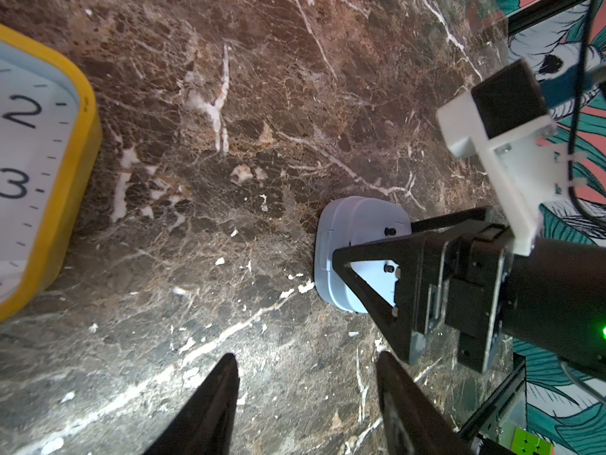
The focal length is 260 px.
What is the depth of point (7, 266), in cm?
9.4
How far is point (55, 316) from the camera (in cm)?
12.4
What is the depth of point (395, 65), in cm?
30.0
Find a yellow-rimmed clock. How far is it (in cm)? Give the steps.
Position in the image: (7, 176)
Edges: (24, 35), (24, 305)
Span in pixels = 305 - 35 = 270 px
Physical span ≈ 9.0 cm
Depth = focal length · physical span / span in pixels = 260 · 9.0 / 270 = 8.7 cm
